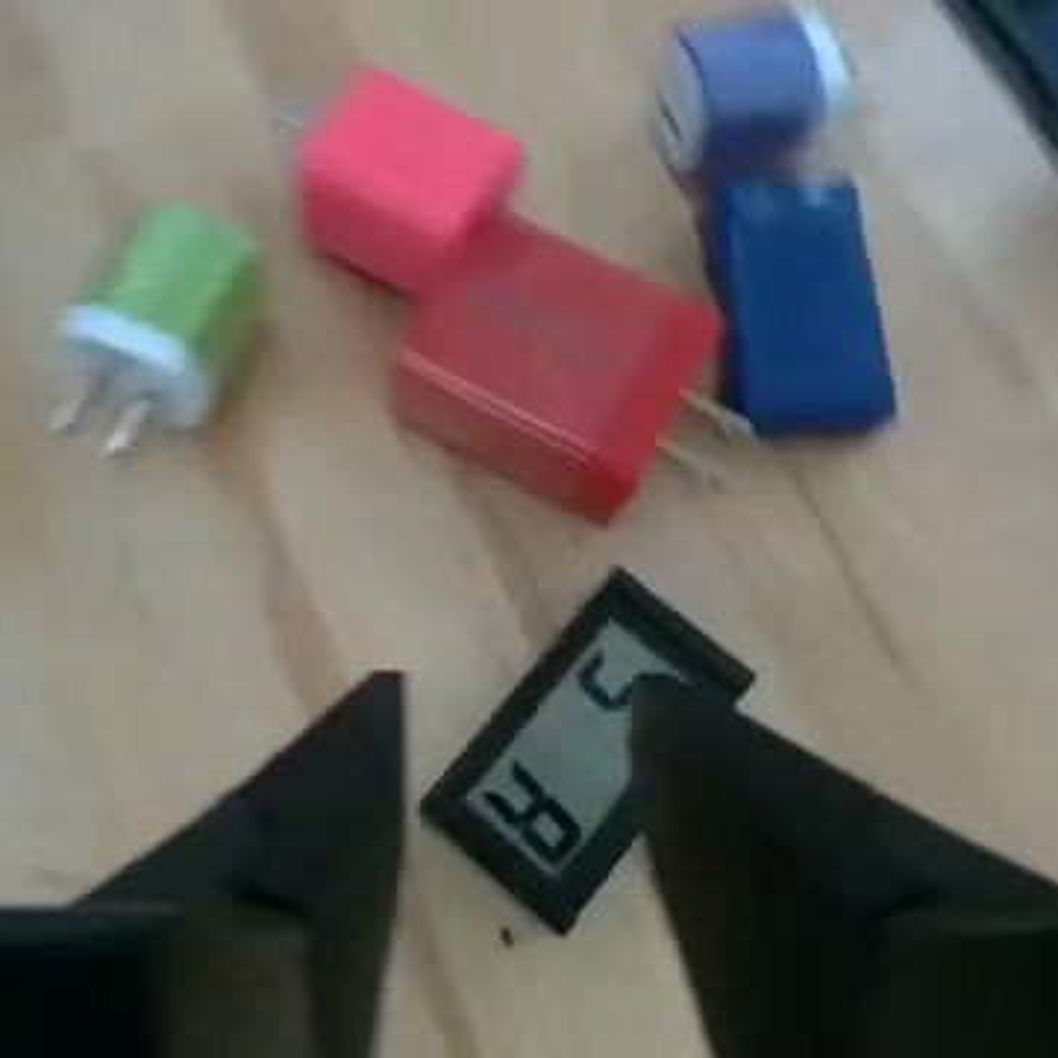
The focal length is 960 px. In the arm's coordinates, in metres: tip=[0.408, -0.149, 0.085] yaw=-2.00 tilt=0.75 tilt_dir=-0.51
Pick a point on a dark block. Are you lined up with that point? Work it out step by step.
Dark block: pixel (583, 771)
Going straight down, the gripper lands at: (451, 796)
Error right in the image ≈ 0.026 m
Error up in the image ≈ 0.005 m
Image right, in the arm's axes = (cos(yaw), sin(yaw)) = (cos(-2.00), sin(-2.00)) = (-0.416, -0.909)
Image up, in the arm's axes = (-sin(yaw), cos(yaw)) = (0.909, -0.416)
Move = error right · image right + error up · image up = 0.026 · (-0.416, -0.909) + 0.005 · (0.909, -0.416) = (-0.006, -0.026) m
Goal = tip + move = (0.408, -0.149) + (-0.006, -0.026) = (0.402, -0.175) m
Length of the move = √((-0.006)² + (-0.026)²) = 0.027 m
Lined up (within 0.02 m)? 0.027 ≥ 0.02, so no
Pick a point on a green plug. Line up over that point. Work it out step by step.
Green plug: pixel (163, 310)
Going straight down, the gripper lands at: (451, 796)
Error right in the image ≈ -0.060 m
Error up in the image ≈ 0.093 m
Image right, in the arm's axes = (cos(yaw), sin(yaw)) = (cos(-2.00), sin(-2.00)) = (-0.416, -0.909)
Image up, in the arm's axes = (-sin(yaw), cos(yaw)) = (0.909, -0.416)
Move = error right · image right + error up · image up = -0.060 · (-0.416, -0.909) + 0.093 · (0.909, -0.416) = (0.109, 0.016) m
Goal = tip + move = (0.408, -0.149) + (0.109, 0.016) = (0.517, -0.133) m
Length of the move = √(0.109² + 0.016²) = 0.110 m
Lined up already (within 0.02 m)? 0.110 ≥ 0.02, so no
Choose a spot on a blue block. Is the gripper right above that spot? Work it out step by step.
Blue block: pixel (794, 295)
Going straight down, the gripper lands at: (451, 796)
Error right in the image ≈ 0.080 m
Error up in the image ≈ 0.114 m
Image right, in the arm's axes = (cos(yaw), sin(yaw)) = (cos(-2.00), sin(-2.00)) = (-0.416, -0.909)
Image up, in the arm's axes = (-sin(yaw), cos(yaw)) = (0.909, -0.416)
Move = error right · image right + error up · image up = 0.080 · (-0.416, -0.909) + 0.114 · (0.909, -0.416) = (0.070, -0.120) m
Goal = tip + move = (0.408, -0.149) + (0.070, -0.120) = (0.478, -0.269) m
Length of the move = √(0.070² + (-0.120)²) = 0.139 m
Lined up (within 0.02 m)? 0.139 ≥ 0.02, so no
